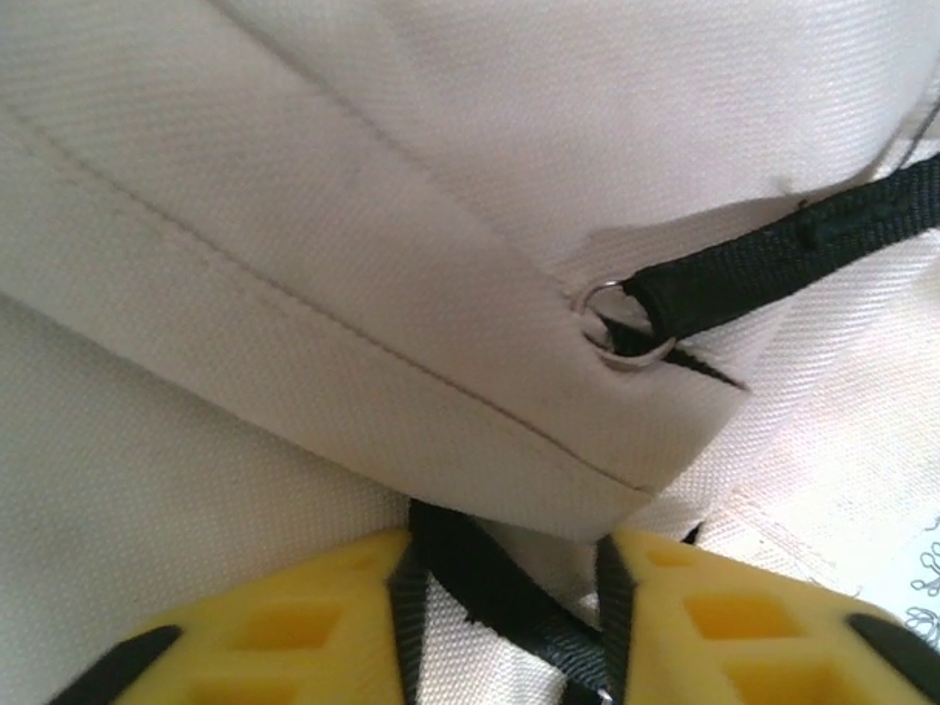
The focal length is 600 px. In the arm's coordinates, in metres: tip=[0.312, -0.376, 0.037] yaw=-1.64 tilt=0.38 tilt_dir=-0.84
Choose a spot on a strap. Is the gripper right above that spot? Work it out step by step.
Strap: at (534, 636)
Spot straight below the gripper: (511, 554)
Error right in the picture ≈ 0.003 m
Error up in the picture ≈ -0.016 m
Picture right, in the arm's axes = (cos(yaw), sin(yaw)) = (cos(-1.64), sin(-1.64)) = (-0.069, -0.998)
Picture up, in the arm's axes = (-sin(yaw), cos(yaw)) = (0.998, -0.069)
Move = error right × picture right + error up × picture up = 0.003 × (-0.069, -0.998) + (-0.016) × (0.998, -0.069) = (-0.016, -0.002) m
New position = tip + move = (0.312, -0.376) + (-0.016, -0.002) = (0.296, -0.378) m
Length of the move = √((-0.016)² + (-0.002)²) = 0.016 m
Lined up (within 0.02 m)? 0.016 < 0.02, so yes
